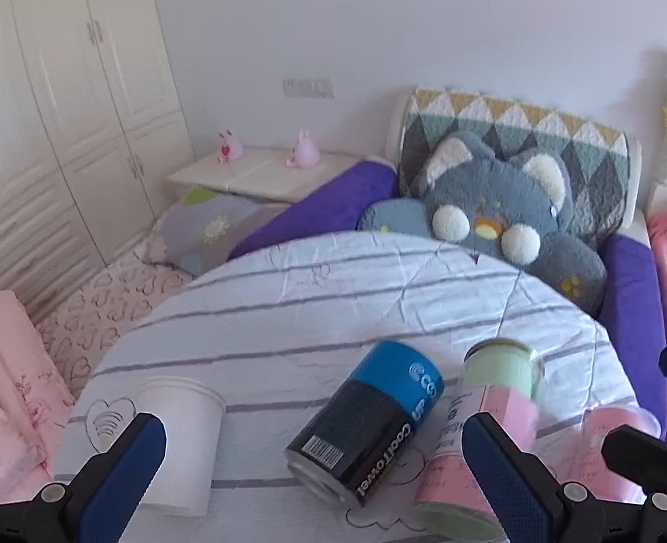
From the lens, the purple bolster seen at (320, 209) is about 86.6 cm away.
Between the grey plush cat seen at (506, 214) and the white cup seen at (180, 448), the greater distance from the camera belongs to the grey plush cat.
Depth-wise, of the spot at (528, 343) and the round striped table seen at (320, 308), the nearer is the spot at (528, 343).
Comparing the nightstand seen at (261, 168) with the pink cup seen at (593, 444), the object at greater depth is the nightstand.
